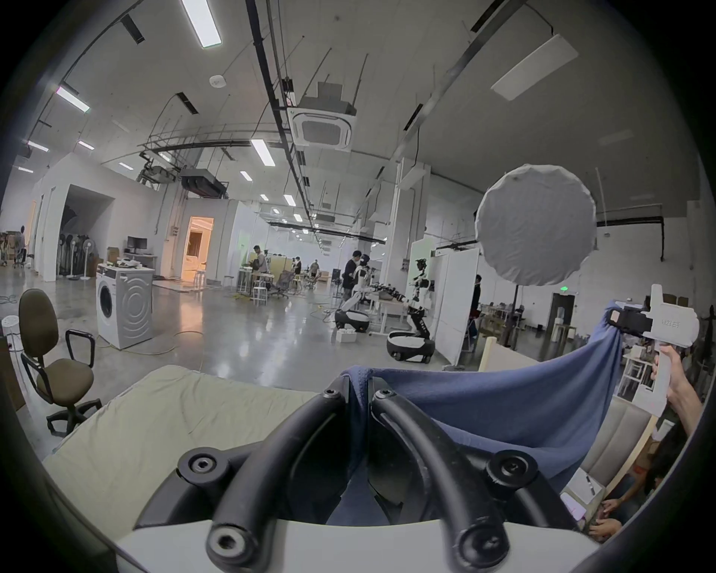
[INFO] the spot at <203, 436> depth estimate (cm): 49.8
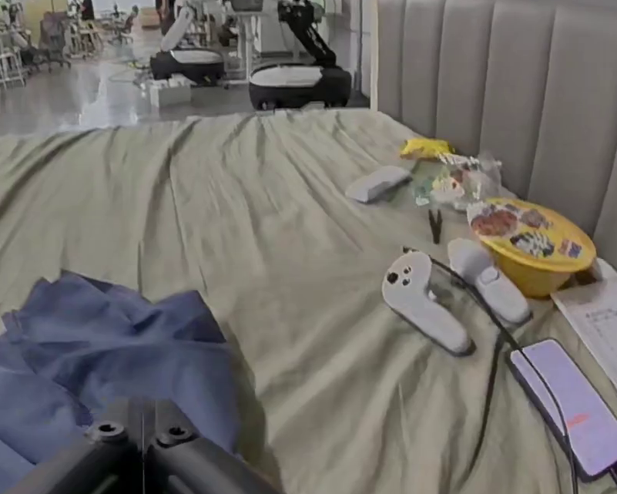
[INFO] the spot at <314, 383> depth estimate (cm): 38.6
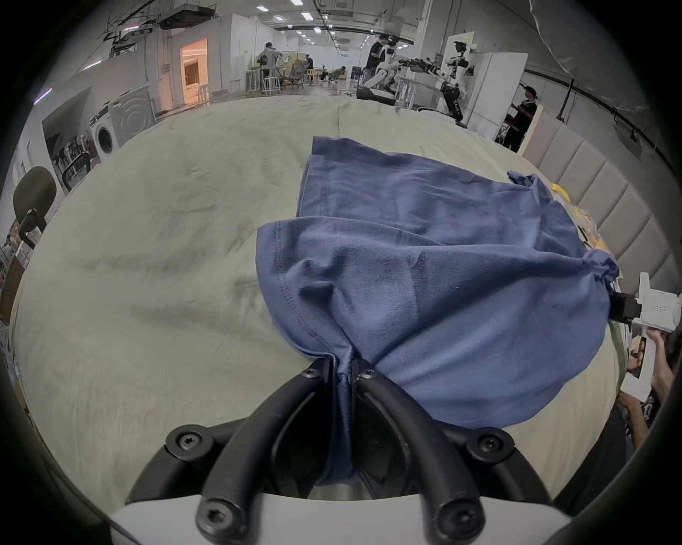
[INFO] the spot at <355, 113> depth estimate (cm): 40.9
